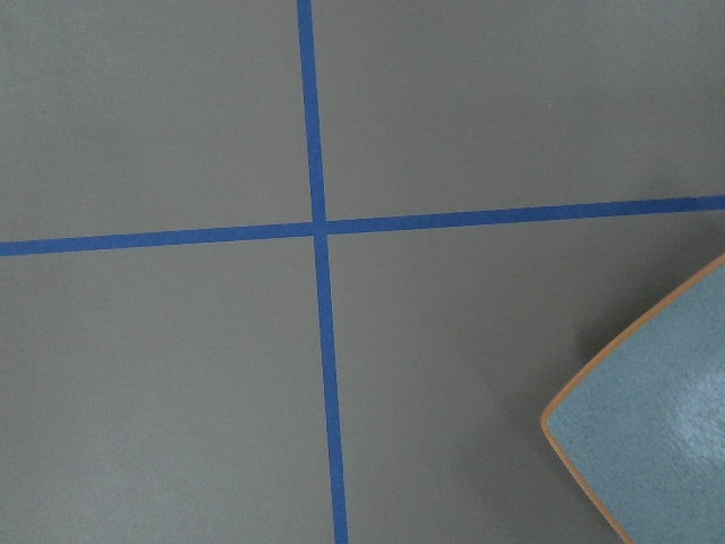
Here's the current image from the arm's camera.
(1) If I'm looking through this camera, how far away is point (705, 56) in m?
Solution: approx. 0.367 m
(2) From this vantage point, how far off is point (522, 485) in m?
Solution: approx. 0.390 m
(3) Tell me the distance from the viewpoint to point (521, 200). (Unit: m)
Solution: approx. 0.377 m
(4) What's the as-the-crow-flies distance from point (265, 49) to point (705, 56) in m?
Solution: approx. 0.310 m
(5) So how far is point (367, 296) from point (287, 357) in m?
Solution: approx. 0.075 m
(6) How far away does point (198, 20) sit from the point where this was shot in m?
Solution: approx. 0.373 m
